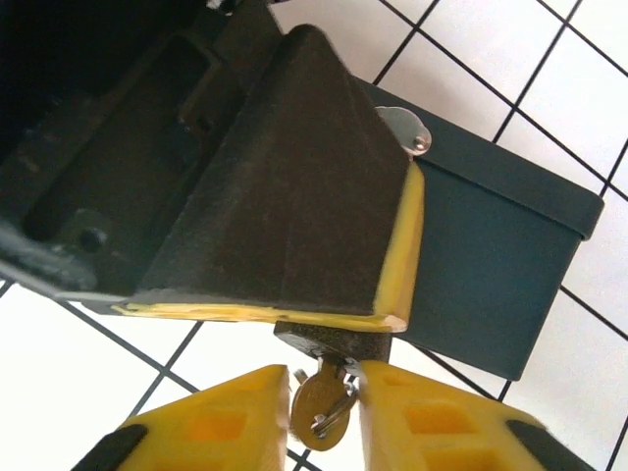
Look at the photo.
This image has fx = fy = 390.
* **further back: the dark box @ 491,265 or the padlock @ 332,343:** The dark box
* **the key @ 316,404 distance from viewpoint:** 9 centimetres
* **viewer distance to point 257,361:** 24 centimetres
